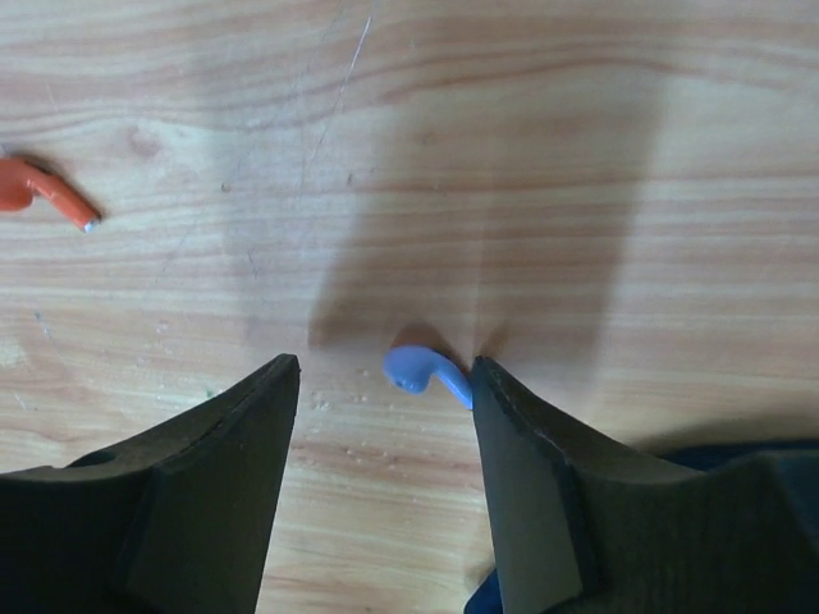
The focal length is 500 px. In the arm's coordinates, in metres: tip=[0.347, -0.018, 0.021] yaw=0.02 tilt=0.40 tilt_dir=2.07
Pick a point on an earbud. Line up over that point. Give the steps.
Earbud: pixel (411, 365)
Spot straight below the gripper: (387, 360)
Gap right in the picture ~ 0.008 m
Gap up in the picture ~ 0.000 m
Picture right, in the arm's axes = (cos(yaw), sin(yaw)) = (cos(0.02), sin(0.02)) = (1.000, 0.020)
Picture up, in the arm's axes = (-sin(yaw), cos(yaw)) = (-0.020, 1.000)
Move = gap right * picture right + gap up * picture up = 0.008 * (1.000, 0.020) + 0.000 * (-0.020, 1.000) = (0.008, 0.000) m
New position = tip + move = (0.347, -0.018) + (0.008, 0.000) = (0.355, -0.018) m
Length of the move = sqrt(0.008**2 + 0.000**2) = 0.008 m
Lined up before moving (within 0.02 m)? 0.008 < 0.02, so yes
